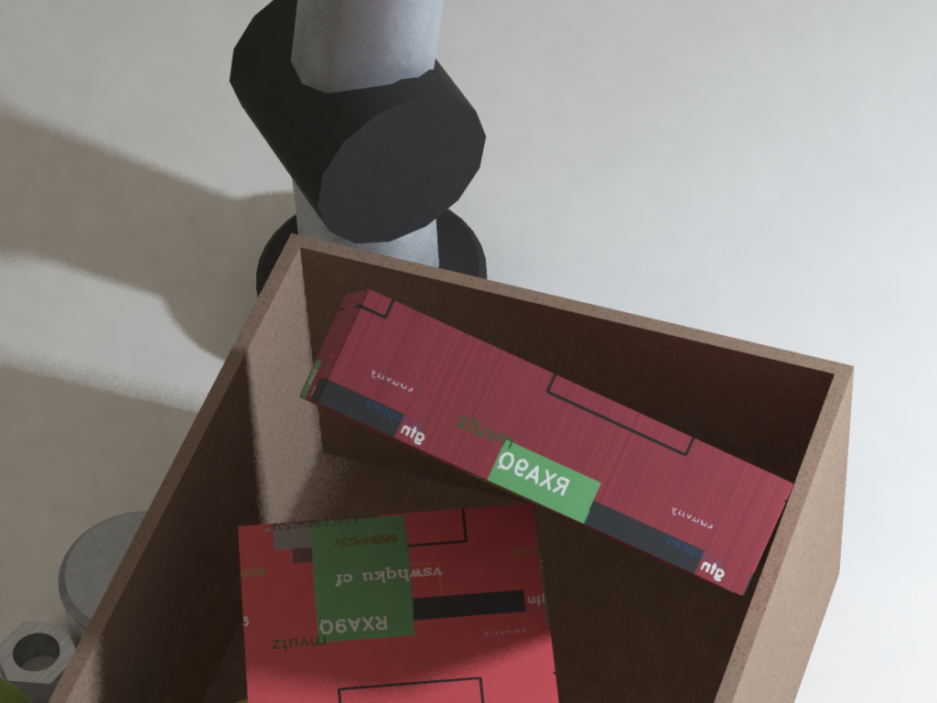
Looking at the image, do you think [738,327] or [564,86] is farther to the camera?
[564,86]

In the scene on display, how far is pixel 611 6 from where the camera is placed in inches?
83.29

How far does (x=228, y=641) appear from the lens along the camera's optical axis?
180.1cm

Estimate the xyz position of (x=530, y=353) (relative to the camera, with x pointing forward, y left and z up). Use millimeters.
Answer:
(1763, -32, -1)

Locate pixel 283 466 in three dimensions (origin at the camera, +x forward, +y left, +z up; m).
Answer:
(1.823, 0.099, -0.061)

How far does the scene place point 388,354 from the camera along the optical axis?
4.970 ft

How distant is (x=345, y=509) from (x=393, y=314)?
36.3 centimetres

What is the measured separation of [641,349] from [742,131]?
34.6cm

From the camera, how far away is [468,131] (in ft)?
5.93

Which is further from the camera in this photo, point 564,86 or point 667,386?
point 564,86

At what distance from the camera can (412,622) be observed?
5.300 feet

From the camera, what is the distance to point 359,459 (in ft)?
6.18

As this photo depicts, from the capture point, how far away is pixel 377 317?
1.51m

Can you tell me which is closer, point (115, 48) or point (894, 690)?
point (894, 690)

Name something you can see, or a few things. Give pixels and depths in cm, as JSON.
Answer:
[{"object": "nut", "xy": [30, 647], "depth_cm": 180.1}]

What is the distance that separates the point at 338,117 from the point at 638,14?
0.39 metres

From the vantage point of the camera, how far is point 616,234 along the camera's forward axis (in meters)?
1.99

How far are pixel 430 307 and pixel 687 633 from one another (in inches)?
8.69
